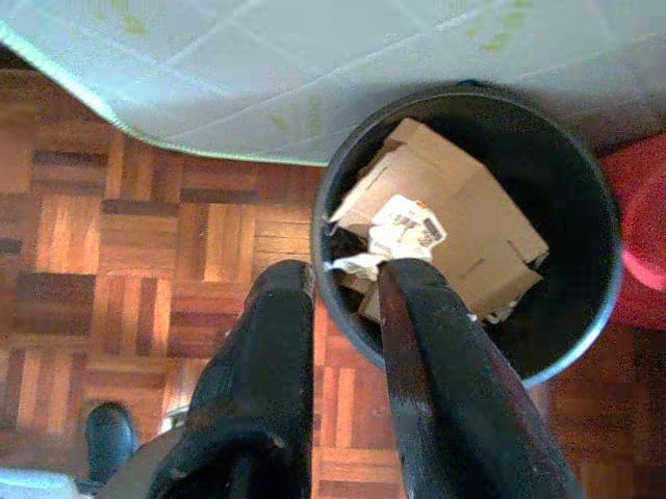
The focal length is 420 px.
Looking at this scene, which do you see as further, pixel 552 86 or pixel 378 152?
pixel 378 152

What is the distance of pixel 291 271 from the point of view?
93 mm

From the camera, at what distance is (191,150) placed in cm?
67.4

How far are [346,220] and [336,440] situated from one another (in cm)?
40.2

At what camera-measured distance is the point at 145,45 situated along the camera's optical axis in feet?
1.190

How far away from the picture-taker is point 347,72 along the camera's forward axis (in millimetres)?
377

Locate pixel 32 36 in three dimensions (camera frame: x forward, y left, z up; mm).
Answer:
(377, 269, 190)

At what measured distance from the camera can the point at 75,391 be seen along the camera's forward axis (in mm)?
662

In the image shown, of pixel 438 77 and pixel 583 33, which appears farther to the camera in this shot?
pixel 438 77

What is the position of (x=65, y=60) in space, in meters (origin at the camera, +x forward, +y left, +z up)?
(0.409, 0.261, 0.183)

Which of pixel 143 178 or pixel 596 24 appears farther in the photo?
pixel 143 178

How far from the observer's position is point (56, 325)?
2.188 ft

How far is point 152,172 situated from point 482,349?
70.2 cm

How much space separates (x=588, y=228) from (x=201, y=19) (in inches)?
15.77

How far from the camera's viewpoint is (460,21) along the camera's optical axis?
0.302 m

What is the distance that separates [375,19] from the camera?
308 millimetres

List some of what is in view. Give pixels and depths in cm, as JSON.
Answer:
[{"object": "black round bin", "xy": [583, 208], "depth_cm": 42.1}]

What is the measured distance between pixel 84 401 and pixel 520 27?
0.756 metres
